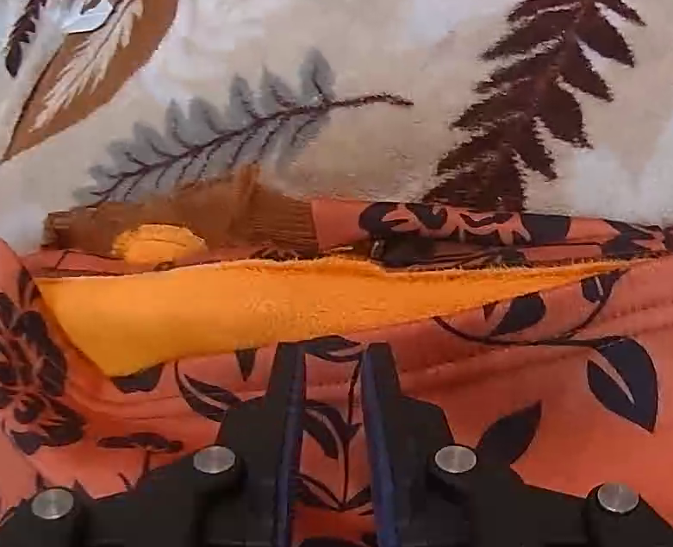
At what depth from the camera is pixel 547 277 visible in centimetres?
14.1

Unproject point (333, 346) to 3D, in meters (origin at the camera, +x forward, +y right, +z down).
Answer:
(0.150, -0.001, 0.021)

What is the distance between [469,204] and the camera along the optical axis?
0.602 feet

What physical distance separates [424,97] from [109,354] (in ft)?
0.523

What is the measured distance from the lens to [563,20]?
179 mm

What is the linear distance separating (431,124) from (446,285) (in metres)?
0.077

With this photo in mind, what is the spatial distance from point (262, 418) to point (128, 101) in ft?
0.773

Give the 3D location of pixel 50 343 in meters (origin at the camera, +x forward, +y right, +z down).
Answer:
(0.199, -0.120, 0.032)

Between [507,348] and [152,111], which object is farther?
[152,111]

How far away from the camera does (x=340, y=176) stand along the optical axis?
206 mm

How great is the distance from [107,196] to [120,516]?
221 mm

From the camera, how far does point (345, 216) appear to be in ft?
0.625

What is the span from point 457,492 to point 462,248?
0.108m

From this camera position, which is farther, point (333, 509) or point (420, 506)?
point (333, 509)

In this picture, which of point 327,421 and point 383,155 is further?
point 383,155

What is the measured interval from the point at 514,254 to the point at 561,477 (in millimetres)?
71

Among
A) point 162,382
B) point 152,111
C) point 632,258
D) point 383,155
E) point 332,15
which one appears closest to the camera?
point 632,258

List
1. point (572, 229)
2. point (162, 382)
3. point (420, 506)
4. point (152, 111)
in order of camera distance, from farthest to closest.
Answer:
1. point (152, 111)
2. point (162, 382)
3. point (572, 229)
4. point (420, 506)

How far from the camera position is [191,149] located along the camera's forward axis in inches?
9.45

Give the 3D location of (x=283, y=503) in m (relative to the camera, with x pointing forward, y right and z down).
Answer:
(0.077, -0.008, 0.036)

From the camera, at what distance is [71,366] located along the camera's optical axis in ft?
0.645

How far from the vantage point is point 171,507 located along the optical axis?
70 mm

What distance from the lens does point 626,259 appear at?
0.460 ft
